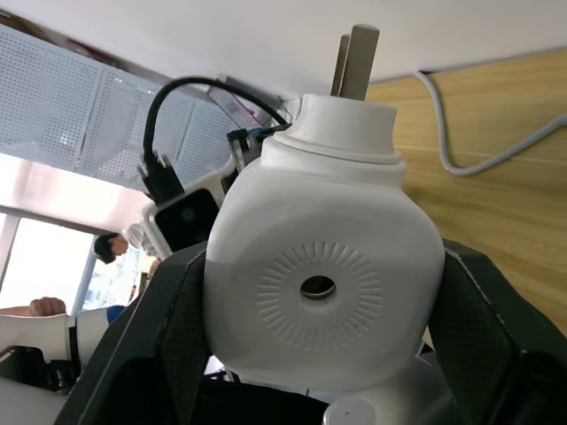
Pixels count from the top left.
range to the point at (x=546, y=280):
26.8 centimeters
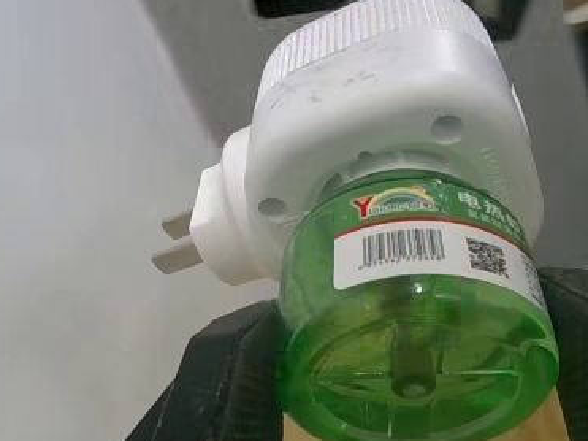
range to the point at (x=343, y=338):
8.4 centimeters
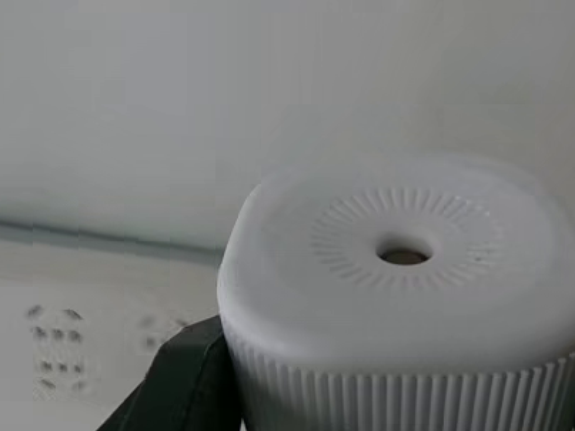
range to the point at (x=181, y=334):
8.7 centimeters
